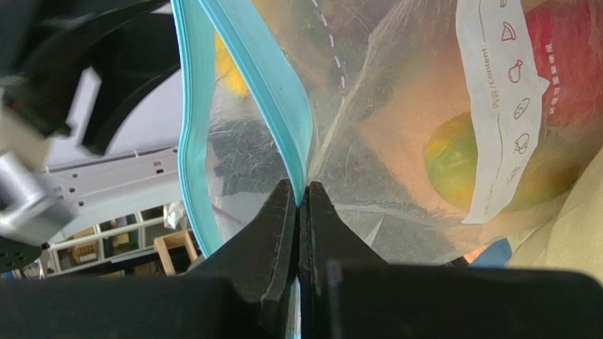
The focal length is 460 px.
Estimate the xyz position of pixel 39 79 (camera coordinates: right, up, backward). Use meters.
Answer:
(-0.130, 0.045, -0.225)

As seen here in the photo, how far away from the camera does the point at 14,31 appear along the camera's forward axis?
21.9 centimetres

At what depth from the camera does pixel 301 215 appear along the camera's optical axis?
113mm

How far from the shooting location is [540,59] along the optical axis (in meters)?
0.215

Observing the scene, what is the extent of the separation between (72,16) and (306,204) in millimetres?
176

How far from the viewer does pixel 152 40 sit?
11.85 inches

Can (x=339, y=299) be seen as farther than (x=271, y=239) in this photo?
No

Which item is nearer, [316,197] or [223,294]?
[223,294]

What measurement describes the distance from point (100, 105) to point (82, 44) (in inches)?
2.63

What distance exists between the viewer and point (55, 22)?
8.61 inches

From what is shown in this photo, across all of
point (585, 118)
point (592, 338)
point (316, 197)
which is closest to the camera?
point (592, 338)

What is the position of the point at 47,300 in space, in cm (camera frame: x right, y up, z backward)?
(-1.8, -0.9, -3.4)

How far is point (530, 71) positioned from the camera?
21.5 centimetres

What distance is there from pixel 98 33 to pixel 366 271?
0.779ft

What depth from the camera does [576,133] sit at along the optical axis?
0.234 meters

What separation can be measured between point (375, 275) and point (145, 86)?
288mm

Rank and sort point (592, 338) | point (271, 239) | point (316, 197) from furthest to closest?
1. point (316, 197)
2. point (271, 239)
3. point (592, 338)

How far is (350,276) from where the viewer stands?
35mm

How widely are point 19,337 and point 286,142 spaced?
0.096 meters

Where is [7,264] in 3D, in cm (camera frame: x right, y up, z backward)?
(-28.2, -9.1, -44.6)

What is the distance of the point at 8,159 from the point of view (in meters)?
0.235

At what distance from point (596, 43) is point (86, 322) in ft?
0.841

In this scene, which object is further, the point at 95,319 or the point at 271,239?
the point at 271,239
